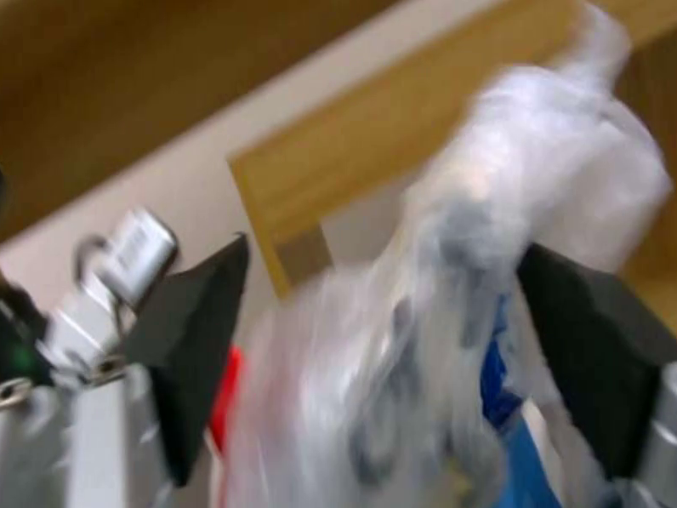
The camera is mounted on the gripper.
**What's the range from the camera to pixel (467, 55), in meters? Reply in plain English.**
From where the picture was taken, pixel (467, 55) is about 0.441 meters away.

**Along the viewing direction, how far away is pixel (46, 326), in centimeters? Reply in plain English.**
Pixel (46, 326) lies at roughly 21.1 centimeters from the camera.

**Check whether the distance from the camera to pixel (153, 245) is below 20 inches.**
Yes

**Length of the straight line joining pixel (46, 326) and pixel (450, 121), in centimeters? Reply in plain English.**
The Euclidean distance from pixel (46, 326) to pixel (450, 121) measures 38.1 centimeters.

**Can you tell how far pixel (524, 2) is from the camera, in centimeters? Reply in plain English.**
The distance between the lens and pixel (524, 2) is 43.0 centimeters.

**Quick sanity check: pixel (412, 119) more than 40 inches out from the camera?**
No

